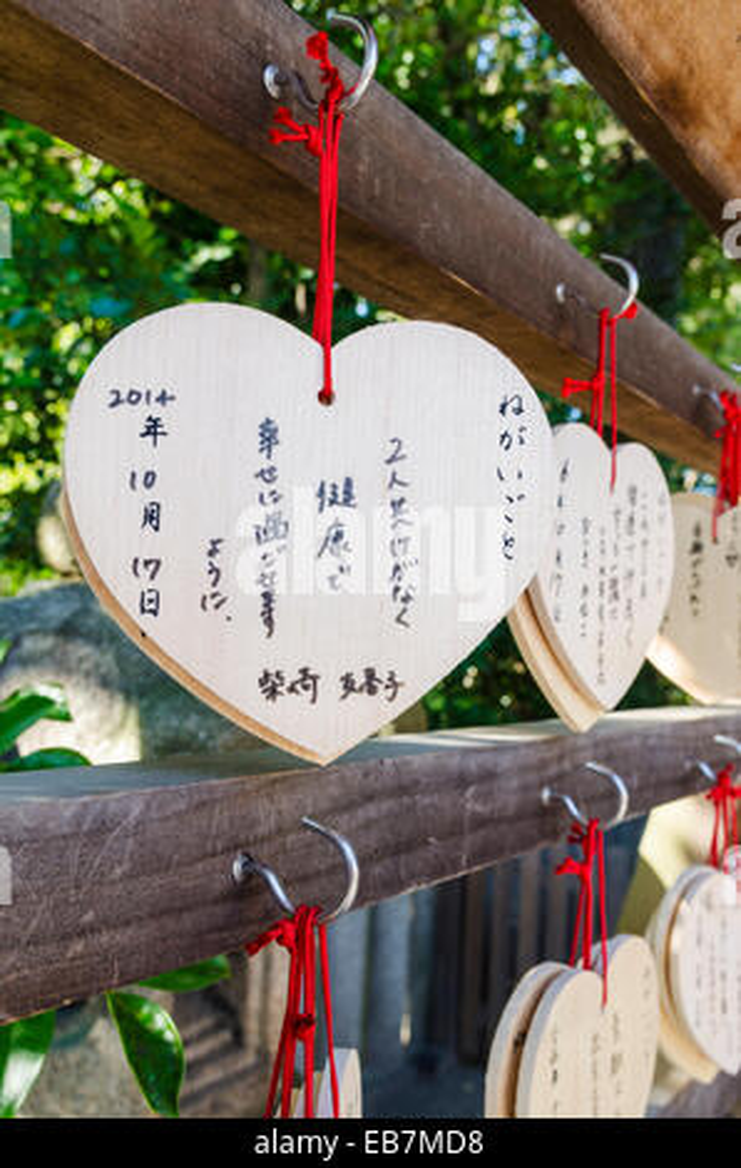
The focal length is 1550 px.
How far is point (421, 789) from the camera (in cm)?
34.6
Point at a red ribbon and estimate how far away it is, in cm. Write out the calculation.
Location: (326, 187)
Endpoints: (317, 33), (326, 401)
Span in the image = sqrt((326 - 317)^2 + (401 - 33)^2) = 368 px
True span ≈ 7.2 cm
Depth = focal length * true span / span in the image = 1550 * 7.2 / 368 = 30.3 cm
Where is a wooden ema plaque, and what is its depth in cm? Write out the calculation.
Location: (304, 513)
Endpoints: (65, 473), (538, 547)
Span in the image = sqrt((538 - 65)^2 + (547 - 473)^2) = 479 px
True span ≈ 9.0 cm
Depth = focal length * true span / span in the image = 1550 * 9.0 / 479 = 29.1 cm
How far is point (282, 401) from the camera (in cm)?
29.1
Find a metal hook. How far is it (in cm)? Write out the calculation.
Location: (282, 893)
Endpoints: (232, 873), (359, 873)
Span in the image = 359 - 232 = 127 px
True span ≈ 2.4 cm
Depth = focal length * true span / span in the image = 1550 * 2.4 / 127 = 29.3 cm
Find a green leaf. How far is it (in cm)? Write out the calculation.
Location: (150, 1049)
Endpoints: (118, 990), (175, 1117)
Span in the image = sqrt((175 - 118)^2 + (1117 - 990)^2) = 139 px
True span ≈ 4.3 cm
Depth = focal length * true span / span in the image = 1550 * 4.3 / 139 = 47.9 cm
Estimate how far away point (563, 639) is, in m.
0.39
